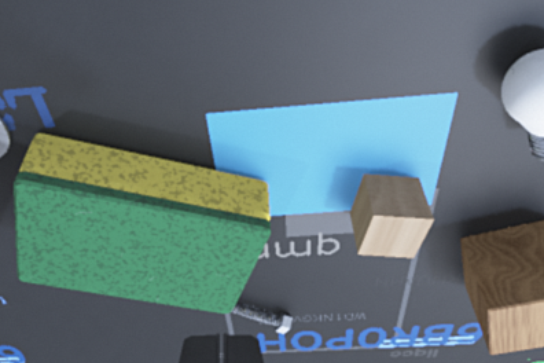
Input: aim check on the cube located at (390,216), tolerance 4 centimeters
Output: no
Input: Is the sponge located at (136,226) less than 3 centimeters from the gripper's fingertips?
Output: no
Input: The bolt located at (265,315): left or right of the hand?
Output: Right, as far as I can tell.
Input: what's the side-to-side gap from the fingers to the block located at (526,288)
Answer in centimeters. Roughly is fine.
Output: 11 centimeters right to line up with the block located at (526,288).
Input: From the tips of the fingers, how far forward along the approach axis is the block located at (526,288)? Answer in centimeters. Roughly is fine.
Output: About 5 centimeters along the axis.
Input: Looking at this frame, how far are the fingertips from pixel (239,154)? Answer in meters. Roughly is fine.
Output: The gap is 0.08 meters.
